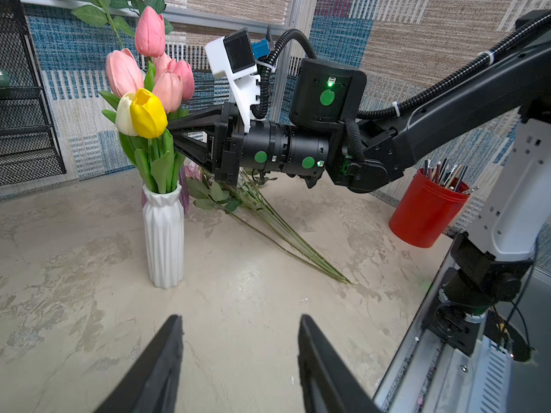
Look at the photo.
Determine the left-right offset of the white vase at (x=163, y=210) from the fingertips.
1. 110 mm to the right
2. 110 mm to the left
2
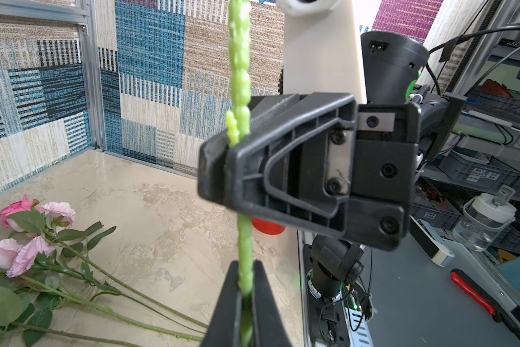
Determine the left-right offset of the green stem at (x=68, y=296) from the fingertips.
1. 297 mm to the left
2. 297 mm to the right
1
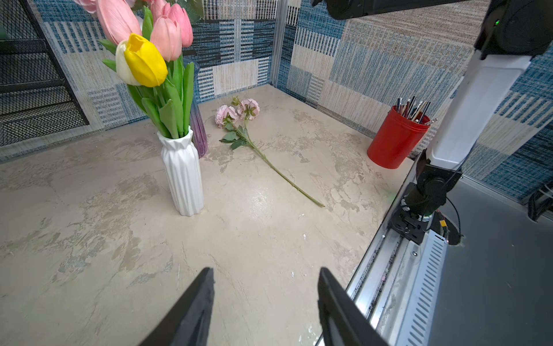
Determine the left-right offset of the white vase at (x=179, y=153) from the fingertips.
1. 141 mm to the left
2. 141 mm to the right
1
